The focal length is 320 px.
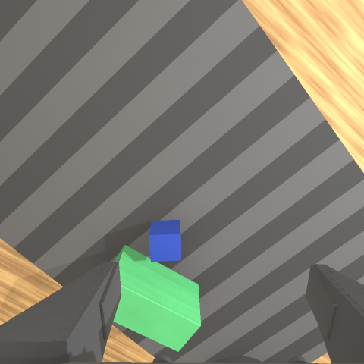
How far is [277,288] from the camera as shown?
0.312 metres

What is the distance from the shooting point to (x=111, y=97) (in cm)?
24.8

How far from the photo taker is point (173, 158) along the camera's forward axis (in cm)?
26.5

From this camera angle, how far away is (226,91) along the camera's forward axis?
0.246 meters

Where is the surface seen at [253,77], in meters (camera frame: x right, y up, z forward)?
(0.056, 0.081, 0.242)

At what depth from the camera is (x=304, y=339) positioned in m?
0.335

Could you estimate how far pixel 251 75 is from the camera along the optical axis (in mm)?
241

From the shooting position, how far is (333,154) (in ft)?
0.862

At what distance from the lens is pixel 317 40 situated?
0.763ft

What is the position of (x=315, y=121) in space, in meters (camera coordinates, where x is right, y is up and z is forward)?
(0.109, 0.050, 0.253)

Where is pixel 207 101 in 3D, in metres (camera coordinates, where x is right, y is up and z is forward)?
(0.020, 0.064, 0.249)

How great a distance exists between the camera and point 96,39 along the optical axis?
9.22 inches

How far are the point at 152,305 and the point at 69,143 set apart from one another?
146mm

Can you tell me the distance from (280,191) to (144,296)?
14.5cm
